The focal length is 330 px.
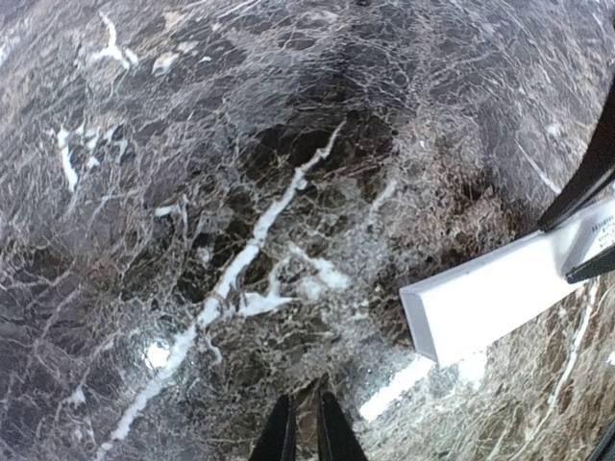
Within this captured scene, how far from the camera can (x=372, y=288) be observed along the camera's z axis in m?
0.13

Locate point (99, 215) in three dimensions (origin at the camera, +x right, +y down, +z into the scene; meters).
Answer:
(-0.090, -0.007, 0.129)

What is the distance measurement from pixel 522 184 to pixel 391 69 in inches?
3.54

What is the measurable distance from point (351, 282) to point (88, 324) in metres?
0.11

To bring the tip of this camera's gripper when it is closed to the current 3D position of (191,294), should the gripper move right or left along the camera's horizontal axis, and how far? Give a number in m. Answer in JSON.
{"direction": "left", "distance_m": 0.045}

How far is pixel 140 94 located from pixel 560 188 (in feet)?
0.75

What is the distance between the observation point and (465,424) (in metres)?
0.12

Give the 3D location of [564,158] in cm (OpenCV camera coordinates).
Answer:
(15.6, -4.3, 14.8)

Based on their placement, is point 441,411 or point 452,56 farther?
point 452,56

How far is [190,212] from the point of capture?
0.13 m

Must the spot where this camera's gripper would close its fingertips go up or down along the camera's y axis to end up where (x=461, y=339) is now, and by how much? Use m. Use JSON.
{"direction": "up", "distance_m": 0.017}

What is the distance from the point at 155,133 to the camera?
0.453 feet

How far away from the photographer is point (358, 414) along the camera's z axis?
0.384 ft

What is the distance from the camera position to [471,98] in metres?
0.15

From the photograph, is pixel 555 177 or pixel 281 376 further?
pixel 555 177

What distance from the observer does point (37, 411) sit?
0.11 metres

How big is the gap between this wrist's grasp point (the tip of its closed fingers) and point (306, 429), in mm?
35

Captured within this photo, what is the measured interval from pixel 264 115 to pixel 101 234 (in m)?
0.09

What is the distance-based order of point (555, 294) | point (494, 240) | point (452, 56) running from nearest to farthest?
point (555, 294) < point (494, 240) < point (452, 56)

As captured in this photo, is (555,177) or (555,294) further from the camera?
(555,177)

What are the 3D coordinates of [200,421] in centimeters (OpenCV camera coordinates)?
(-4.0, 7.6, 11.4)

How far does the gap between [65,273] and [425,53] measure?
0.21 metres

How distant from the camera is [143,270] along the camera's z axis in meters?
0.12

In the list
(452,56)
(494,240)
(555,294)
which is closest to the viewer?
(555,294)

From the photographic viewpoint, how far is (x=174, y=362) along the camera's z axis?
118 millimetres

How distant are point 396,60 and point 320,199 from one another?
0.09 m

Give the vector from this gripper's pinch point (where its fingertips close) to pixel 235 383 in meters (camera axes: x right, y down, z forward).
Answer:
(-0.027, 0.005, 0.026)
